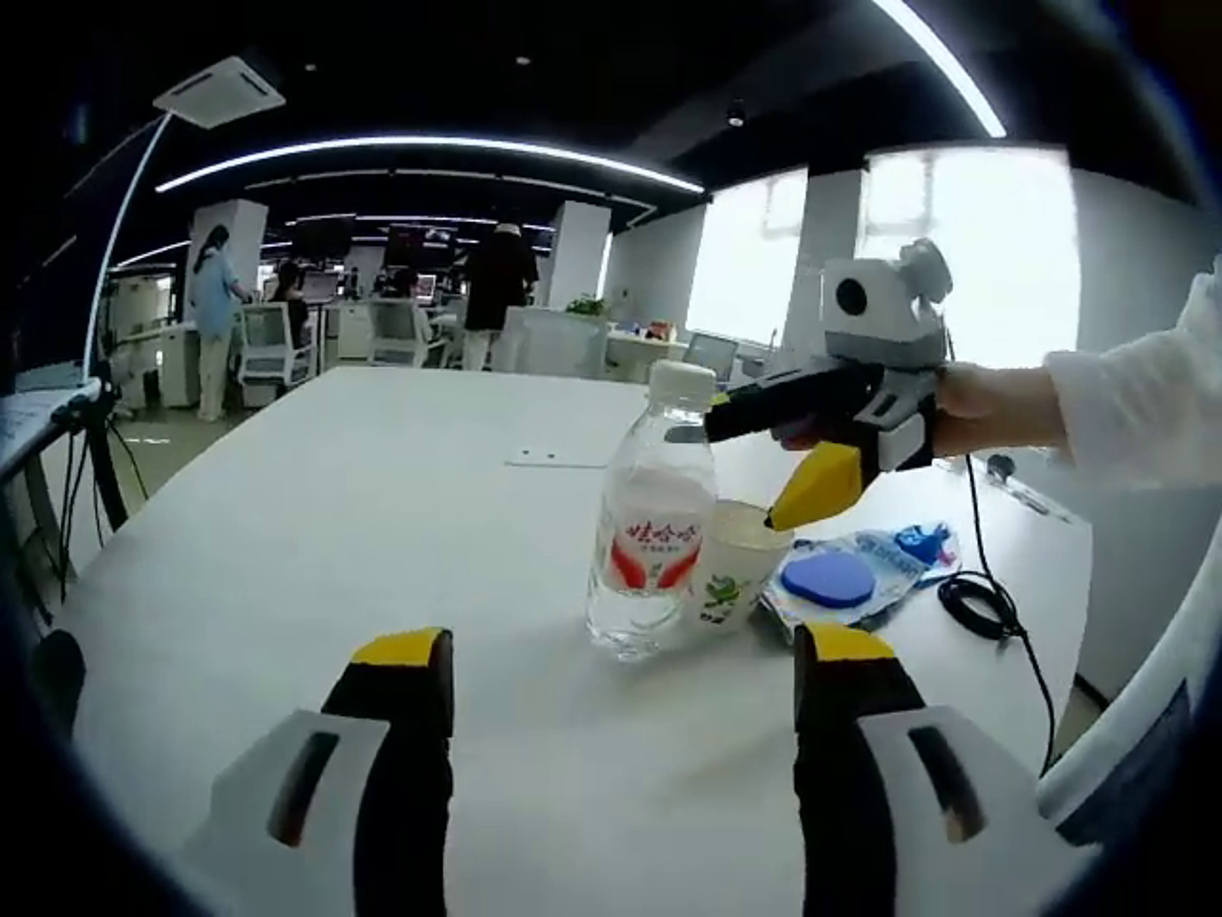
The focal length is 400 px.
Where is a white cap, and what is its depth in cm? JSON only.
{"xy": [676, 383], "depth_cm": 17.7}
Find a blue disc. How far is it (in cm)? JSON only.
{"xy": [837, 581], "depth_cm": 30.8}
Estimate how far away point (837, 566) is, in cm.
33.3
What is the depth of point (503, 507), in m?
0.377
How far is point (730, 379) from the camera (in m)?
3.270
